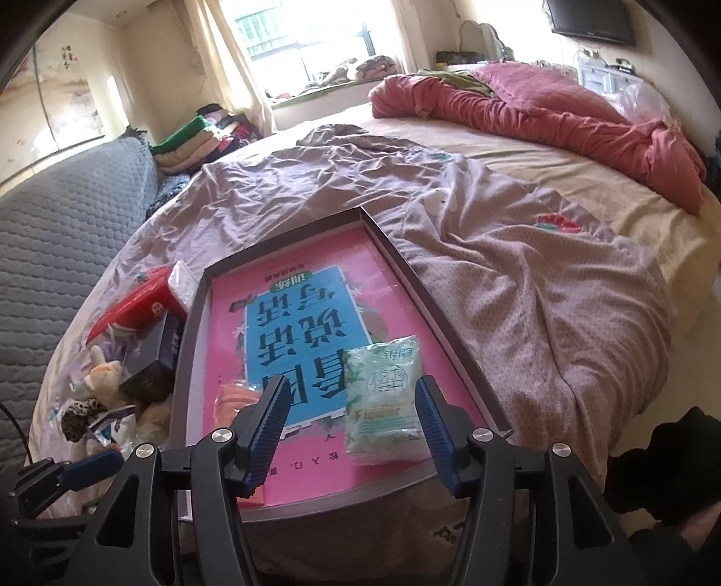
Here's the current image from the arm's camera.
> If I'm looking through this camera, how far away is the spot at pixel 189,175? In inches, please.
about 56.2in
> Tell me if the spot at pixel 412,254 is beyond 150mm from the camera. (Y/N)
Y
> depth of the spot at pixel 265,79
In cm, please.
about 237.8cm
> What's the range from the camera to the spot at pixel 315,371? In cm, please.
about 21.9cm
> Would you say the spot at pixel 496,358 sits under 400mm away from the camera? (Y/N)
Y
